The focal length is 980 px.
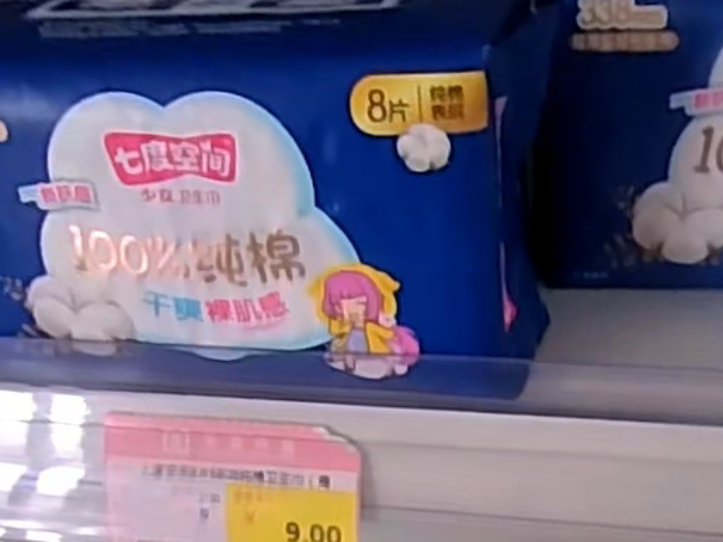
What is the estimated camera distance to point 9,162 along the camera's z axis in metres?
0.23

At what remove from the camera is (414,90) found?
0.19 m

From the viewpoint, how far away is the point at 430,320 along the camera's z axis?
0.717 feet

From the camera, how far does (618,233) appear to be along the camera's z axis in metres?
0.26

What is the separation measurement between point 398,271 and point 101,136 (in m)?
0.07

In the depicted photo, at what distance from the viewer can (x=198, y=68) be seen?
20.9 centimetres

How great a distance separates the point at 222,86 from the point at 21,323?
90mm

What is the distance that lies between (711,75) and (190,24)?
12.5 cm

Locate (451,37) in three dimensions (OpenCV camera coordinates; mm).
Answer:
(18, -47, 200)

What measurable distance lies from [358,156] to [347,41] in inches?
0.93

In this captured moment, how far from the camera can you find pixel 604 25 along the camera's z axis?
245 millimetres

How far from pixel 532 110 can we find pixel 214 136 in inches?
2.82

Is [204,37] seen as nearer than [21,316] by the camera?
Yes

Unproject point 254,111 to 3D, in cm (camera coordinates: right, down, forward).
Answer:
(-2.2, -3.2, 20.4)

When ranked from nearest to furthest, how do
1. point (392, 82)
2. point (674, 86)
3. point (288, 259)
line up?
1. point (392, 82)
2. point (288, 259)
3. point (674, 86)

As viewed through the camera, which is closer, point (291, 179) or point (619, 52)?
point (291, 179)

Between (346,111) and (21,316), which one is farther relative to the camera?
(21,316)

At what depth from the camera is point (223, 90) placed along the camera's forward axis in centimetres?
20.6

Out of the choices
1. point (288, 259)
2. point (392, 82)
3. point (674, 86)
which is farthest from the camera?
point (674, 86)

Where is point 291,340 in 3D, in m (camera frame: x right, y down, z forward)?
(-0.016, 0.016, 0.229)

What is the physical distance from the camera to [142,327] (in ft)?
0.79

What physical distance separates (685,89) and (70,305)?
16.1 centimetres

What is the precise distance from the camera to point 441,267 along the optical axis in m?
0.21
